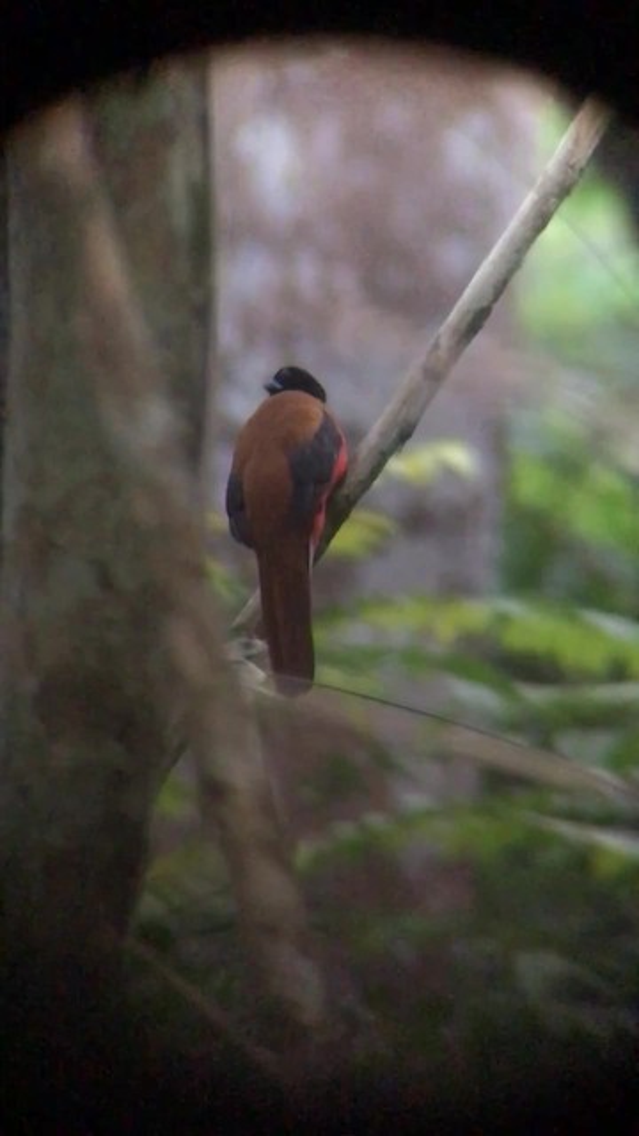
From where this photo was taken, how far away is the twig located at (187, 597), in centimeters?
In this image, the depth of the twig located at (187, 597) is roughly 158.8cm.
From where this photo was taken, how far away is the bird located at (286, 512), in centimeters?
In this image, the depth of the bird located at (286, 512) is roughly 168.4cm.
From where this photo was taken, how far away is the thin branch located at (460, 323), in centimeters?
In this image, the depth of the thin branch located at (460, 323) is roughly 176.1cm.
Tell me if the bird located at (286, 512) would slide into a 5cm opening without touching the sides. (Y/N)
N
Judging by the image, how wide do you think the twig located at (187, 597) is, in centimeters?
The real-world width of the twig located at (187, 597) is close to 4.2cm.
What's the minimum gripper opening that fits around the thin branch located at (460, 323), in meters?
The thin branch located at (460, 323) is approximately 0.025m in width.
